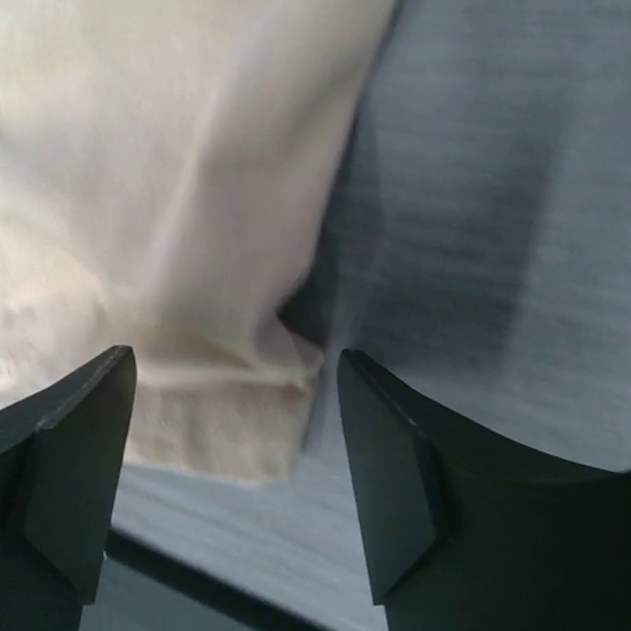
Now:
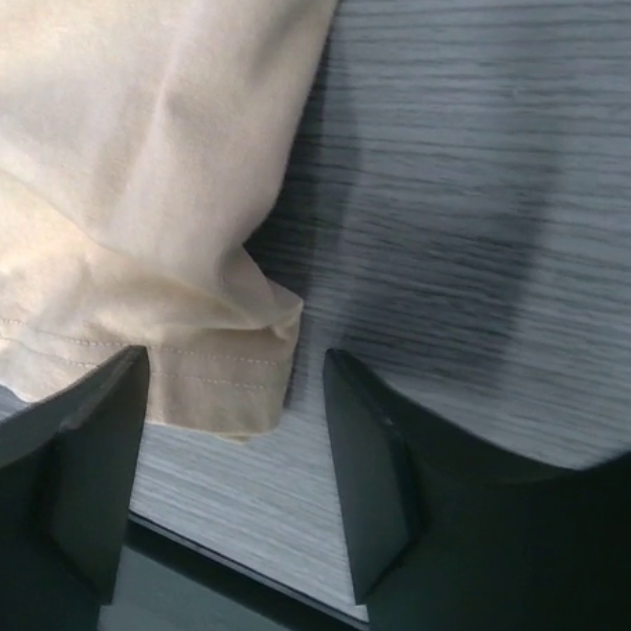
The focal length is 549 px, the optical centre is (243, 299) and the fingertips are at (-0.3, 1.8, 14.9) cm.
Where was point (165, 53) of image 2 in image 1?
[194, 115]
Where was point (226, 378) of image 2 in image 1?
[246, 426]
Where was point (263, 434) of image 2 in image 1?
[280, 479]
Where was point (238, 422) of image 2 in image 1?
[256, 468]
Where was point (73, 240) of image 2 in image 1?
[89, 286]
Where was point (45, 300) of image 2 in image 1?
[57, 341]
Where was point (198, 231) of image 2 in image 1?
[226, 293]
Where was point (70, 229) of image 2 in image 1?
[86, 276]
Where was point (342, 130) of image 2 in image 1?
[366, 193]
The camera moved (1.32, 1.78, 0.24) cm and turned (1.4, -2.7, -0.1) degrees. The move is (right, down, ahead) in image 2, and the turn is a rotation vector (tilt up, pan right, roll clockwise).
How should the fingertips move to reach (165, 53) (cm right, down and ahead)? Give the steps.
In image 1: (194, 115)
Lens distortion: small
Corrected for the turn = (194, 115) rotated by (-1.4, 2.7, 0.1) degrees = (221, 130)
Disparity in y = 130 - 53 = 77 px
Pixels from centre = 130 - 299 = -169 px
Depth = (focal length * move down - pixels from centre * move ahead) / disparity = (549 * 1.78 - (-169) * 0.24) / 77 = (977.22 - (-40.56)) / 77 = 1017.78 / 77 = 13.2 cm
Right of the camera = (x - centre x) * depth / focal length = (165 - 243) * 13.2 / 549 = -1.9 cm
Down from the camera = (y - centre y) * depth / focal length = (53 - 299) * 13.2 / 549 = -5.9 cm
Offset = (right, down, depth) - fingertips = (-1.9, -5.9, 13.2) - (-0.3, 1.8, 14.9) = (-1.6, -7.7, -1.7) cm
Would closing now pinch that exact spot? no
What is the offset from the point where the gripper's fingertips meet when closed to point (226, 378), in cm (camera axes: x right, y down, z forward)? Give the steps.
In image 1: (246, 426)
Lens distortion: small
Corrected for the turn = (246, 426) rotated by (-1.4, 2.7, 0.1) degrees = (272, 440)
Disparity in y = 440 - 378 = 62 px
Pixels from centre = 440 - 299 = 141 px
Depth = (focal length * move down - pixels from centre * move ahead) / disparity = (549 * 1.78 - 141 * 0.24) / 62 = (977.22 - 33.84) / 62 = 943.38 / 62 = 15.2 cm
Right of the camera = (x - centre x) * depth / focal length = (226 - 243) * 15.2 / 549 = -0.5 cm
Down from the camera = (y - centre y) * depth / focal length = (378 - 299) * 15.2 / 549 = 2.2 cm
Offset = (right, down, depth) - fingertips = (-0.5, 2.2, 15.2) - (-0.3, 1.8, 14.9) = (-0.2, 0.4, 0.3) cm
Would closing now pinch that exact spot? yes
